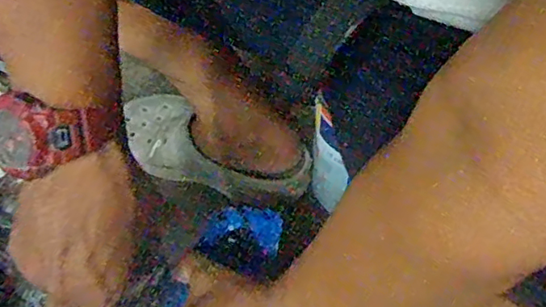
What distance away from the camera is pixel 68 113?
31.4 centimetres

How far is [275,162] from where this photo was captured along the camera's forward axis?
62.9 cm

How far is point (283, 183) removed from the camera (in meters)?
0.631

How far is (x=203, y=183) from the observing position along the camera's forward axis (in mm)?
632

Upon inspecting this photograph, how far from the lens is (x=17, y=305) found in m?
0.631

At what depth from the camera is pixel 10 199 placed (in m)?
0.603

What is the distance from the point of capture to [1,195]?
1.969 ft

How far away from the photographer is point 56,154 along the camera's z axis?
0.313m

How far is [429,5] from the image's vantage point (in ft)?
0.853
